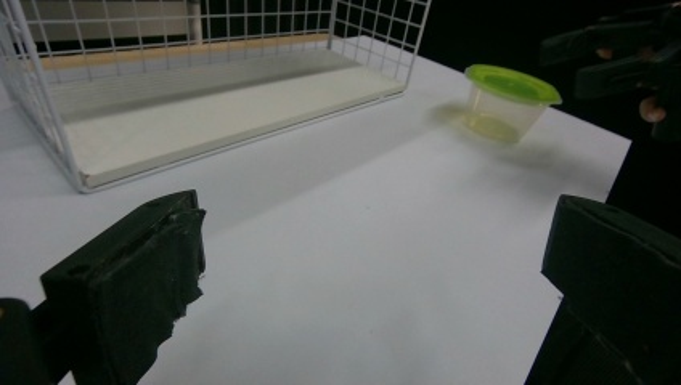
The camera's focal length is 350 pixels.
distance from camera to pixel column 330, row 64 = 486 mm
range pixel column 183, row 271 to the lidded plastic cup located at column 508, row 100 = 387 mm
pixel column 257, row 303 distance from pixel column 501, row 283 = 161 mm
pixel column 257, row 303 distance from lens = 191 mm
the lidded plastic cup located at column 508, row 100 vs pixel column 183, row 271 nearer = pixel column 183, row 271
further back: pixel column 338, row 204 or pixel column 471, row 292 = pixel column 338, row 204
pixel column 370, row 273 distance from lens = 222 mm
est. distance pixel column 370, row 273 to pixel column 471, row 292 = 66 mm
